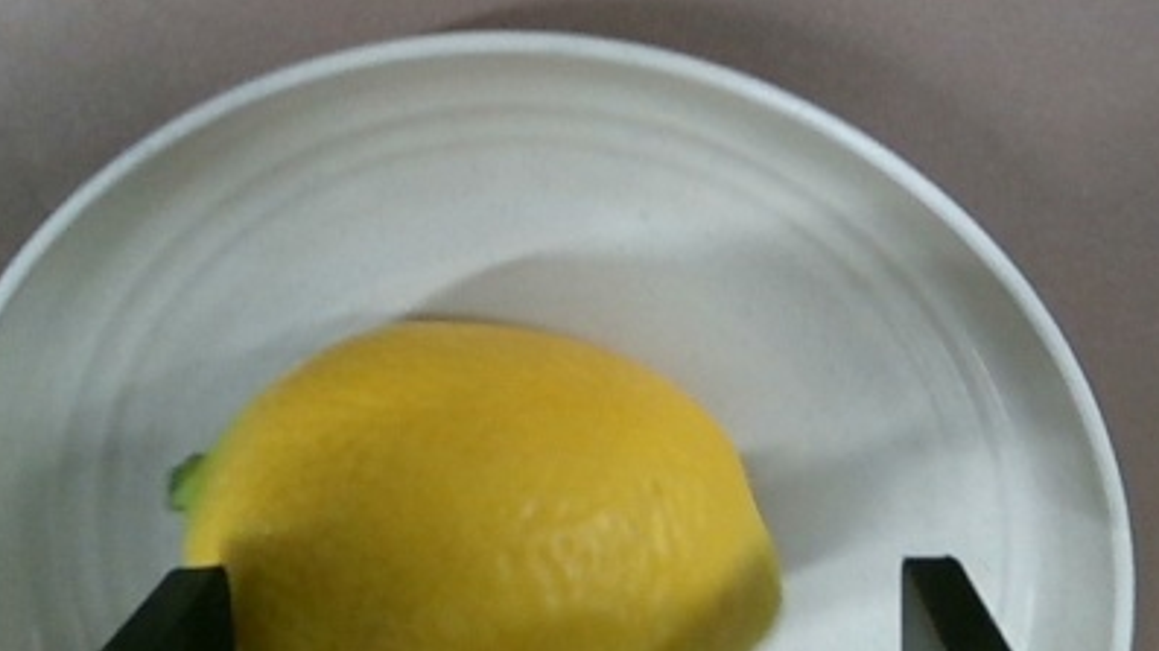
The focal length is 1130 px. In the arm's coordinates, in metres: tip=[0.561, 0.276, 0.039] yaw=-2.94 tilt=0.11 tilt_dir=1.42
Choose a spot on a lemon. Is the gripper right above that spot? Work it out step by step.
Lemon: at (480, 559)
Going straight down, the gripper lands at: (572, 576)
Offset right in the picture ≈ -0.008 m
Offset up in the picture ≈ 0.019 m
Picture right, in the arm's axes = (cos(yaw), sin(yaw)) = (cos(-2.94), sin(-2.94)) = (-0.980, -0.200)
Picture up, in the arm's axes = (-sin(yaw), cos(yaw)) = (0.200, -0.980)
Move = offset right × picture right + offset up × picture up = -0.008 × (-0.980, -0.200) + 0.019 × (0.200, -0.980) = (0.012, -0.017) m
Goal = tip + move = (0.561, 0.276) + (0.012, -0.017) = (0.573, 0.259) m
Length of the move = √(0.012² + (-0.017)²) = 0.021 m
Lined up (within 0.02 m)? 0.021 ≥ 0.02, so no
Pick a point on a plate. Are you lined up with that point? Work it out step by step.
Plate: at (582, 118)
Going straight down, the gripper lands at: (572, 576)
Offset right in the picture ≈ 0.001 m
Offset up in the picture ≈ 0.063 m
Picture right, in the arm's axes = (cos(yaw), sin(yaw)) = (cos(-2.94), sin(-2.94)) = (-0.980, -0.200)
Picture up, in the arm's axes = (-sin(yaw), cos(yaw)) = (0.200, -0.980)
Move = offset right × picture right + offset up × picture up = 0.001 × (-0.980, -0.200) + 0.063 × (0.200, -0.980) = (0.012, -0.062) m
Goal = tip + move = (0.561, 0.276) + (0.012, -0.062) = (0.573, 0.214) m
Length of the move = √(0.012² + (-0.062)²) = 0.063 m
Lined up (within 0.02 m)? 0.063 ≥ 0.02, so no
